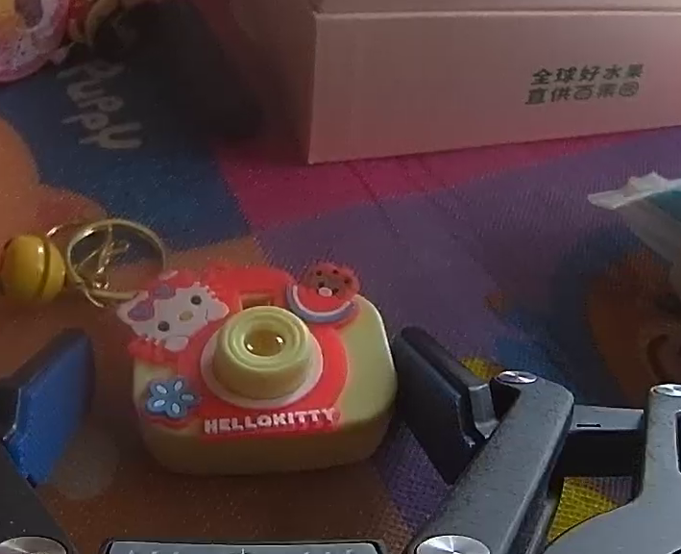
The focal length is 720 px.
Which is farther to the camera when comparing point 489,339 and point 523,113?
point 523,113

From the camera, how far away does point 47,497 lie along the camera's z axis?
14.0 centimetres

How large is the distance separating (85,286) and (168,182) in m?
0.050

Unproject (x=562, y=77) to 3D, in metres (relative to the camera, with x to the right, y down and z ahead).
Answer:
(0.075, -0.064, 0.226)

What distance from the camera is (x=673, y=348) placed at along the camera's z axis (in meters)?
0.183

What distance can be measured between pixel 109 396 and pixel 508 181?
141 millimetres

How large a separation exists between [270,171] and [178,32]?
74 mm

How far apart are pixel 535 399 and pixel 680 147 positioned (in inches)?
7.61

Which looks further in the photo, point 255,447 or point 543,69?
point 543,69

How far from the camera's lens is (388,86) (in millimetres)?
211

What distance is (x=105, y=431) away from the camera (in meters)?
0.153

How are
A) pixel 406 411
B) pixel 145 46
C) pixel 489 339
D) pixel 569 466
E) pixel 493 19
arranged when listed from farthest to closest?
pixel 145 46 → pixel 493 19 → pixel 489 339 → pixel 406 411 → pixel 569 466

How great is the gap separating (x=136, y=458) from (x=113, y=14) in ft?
0.586

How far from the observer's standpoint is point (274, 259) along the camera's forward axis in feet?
0.640

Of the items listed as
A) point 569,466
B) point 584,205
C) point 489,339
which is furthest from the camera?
point 584,205

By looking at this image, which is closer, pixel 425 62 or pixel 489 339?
pixel 489 339

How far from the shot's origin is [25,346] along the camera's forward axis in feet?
0.545

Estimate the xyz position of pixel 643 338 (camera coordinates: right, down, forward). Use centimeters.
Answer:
(8.3, 1.9, 18.6)

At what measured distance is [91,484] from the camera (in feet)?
0.470

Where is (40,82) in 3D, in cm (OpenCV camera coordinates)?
(-11.4, -7.3, 25.0)

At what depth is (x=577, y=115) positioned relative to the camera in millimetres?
240

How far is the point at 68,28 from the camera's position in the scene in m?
0.255

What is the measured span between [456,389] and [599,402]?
0.070m
